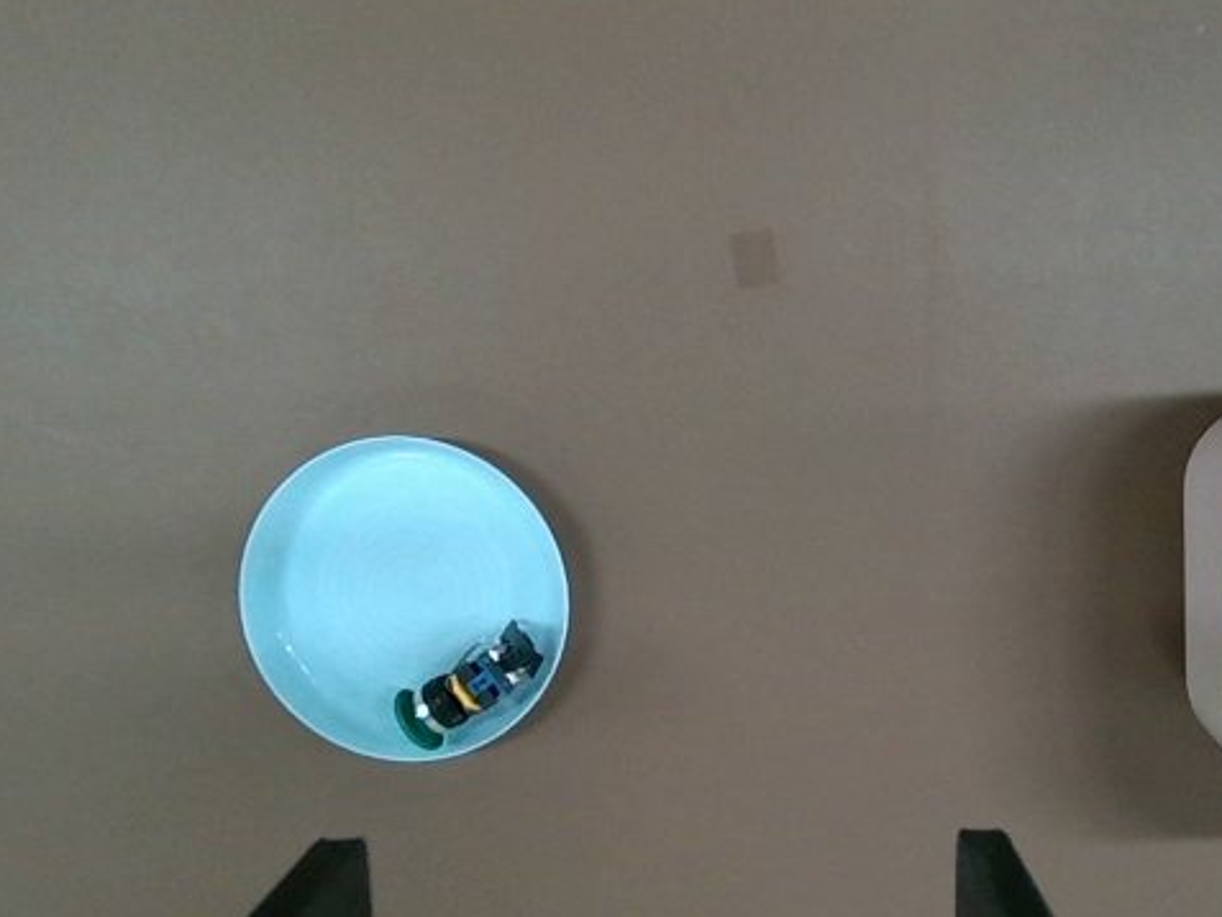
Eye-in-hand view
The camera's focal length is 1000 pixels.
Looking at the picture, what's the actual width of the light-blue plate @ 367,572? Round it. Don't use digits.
Nineteen centimetres.

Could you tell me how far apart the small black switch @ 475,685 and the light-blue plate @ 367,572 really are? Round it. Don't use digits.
Ten centimetres.

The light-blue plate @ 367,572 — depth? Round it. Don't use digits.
Fifty-seven centimetres.

